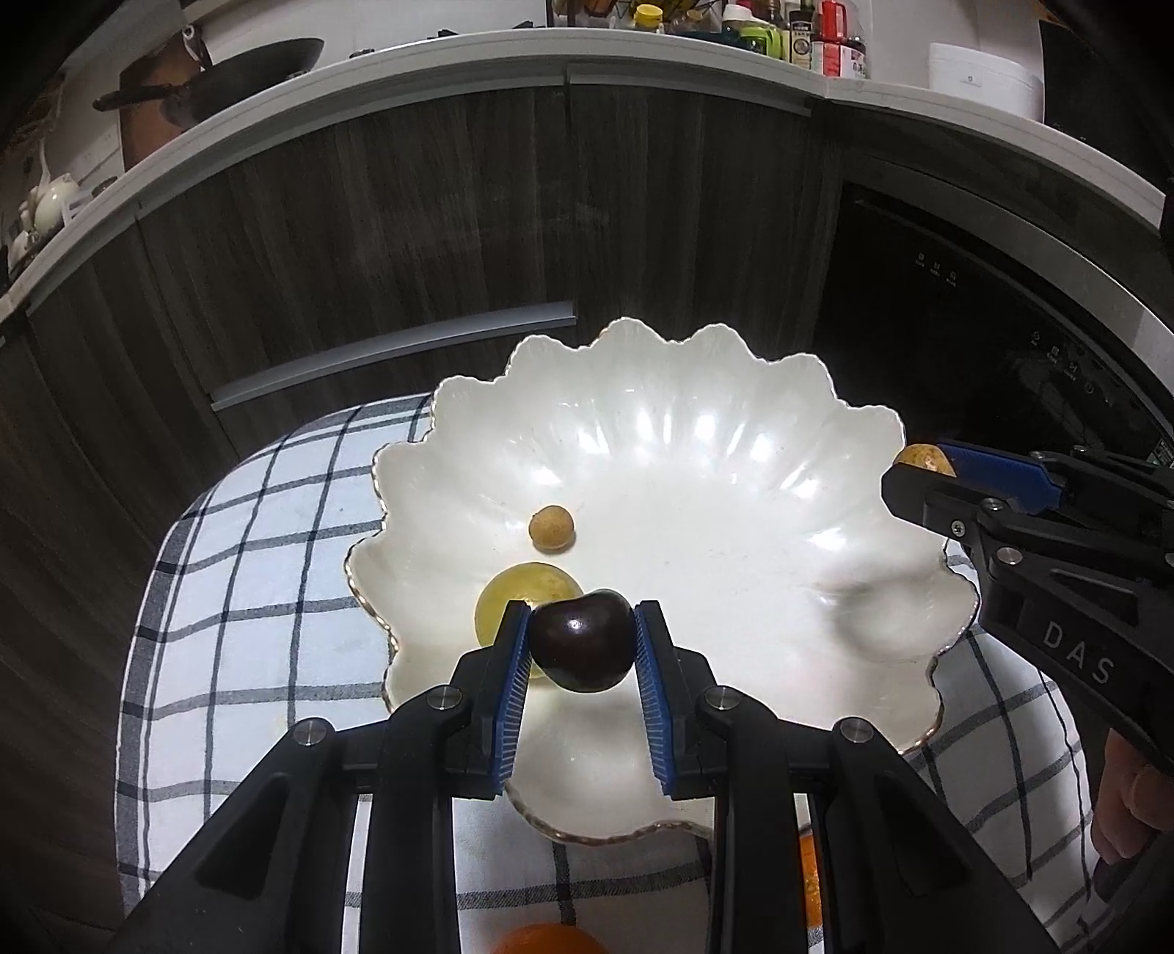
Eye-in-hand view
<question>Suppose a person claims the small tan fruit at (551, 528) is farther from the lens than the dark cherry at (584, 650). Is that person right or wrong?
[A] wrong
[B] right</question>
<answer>B</answer>
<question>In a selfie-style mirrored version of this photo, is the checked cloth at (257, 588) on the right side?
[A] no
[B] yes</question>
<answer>B</answer>
